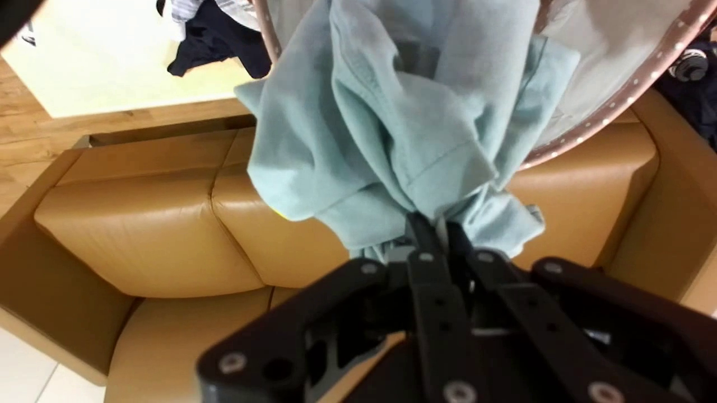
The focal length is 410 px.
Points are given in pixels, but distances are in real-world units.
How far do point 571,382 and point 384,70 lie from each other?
12.3cm

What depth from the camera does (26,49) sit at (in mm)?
841

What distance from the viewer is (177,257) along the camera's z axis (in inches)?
52.75

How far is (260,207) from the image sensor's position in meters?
1.174

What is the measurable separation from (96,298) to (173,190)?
0.549 meters

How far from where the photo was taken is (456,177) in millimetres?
157

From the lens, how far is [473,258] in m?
0.132

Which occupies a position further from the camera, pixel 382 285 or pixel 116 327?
pixel 116 327

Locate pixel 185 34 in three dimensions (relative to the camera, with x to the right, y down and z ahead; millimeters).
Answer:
(-320, -308, 753)

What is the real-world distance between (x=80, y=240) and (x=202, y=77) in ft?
2.595

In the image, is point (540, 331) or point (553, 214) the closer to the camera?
point (540, 331)

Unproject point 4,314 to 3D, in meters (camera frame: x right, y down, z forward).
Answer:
(-0.990, 0.311, 1.145)

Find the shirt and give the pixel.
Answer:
[392, 129]

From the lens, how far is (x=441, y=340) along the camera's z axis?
8.4 cm

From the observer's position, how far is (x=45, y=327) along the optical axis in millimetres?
1235

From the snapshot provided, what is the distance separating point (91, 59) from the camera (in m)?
0.851

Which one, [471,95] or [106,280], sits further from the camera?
[106,280]

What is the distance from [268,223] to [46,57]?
0.641m
